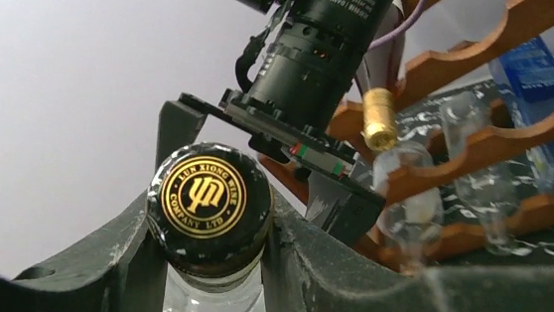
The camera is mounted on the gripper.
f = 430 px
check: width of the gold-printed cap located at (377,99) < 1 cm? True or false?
False.
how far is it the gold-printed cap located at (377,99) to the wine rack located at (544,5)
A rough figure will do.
15 cm.
